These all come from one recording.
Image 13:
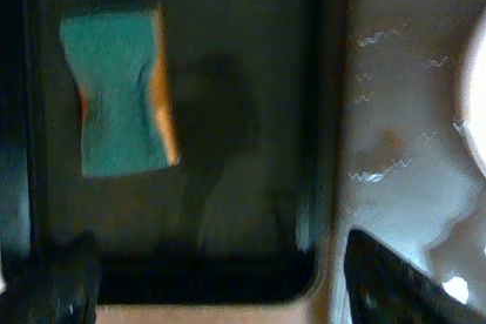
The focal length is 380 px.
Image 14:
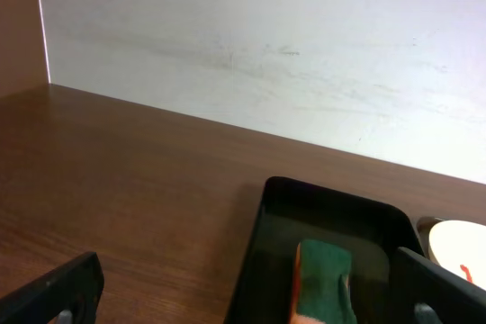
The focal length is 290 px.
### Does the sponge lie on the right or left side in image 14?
Right.

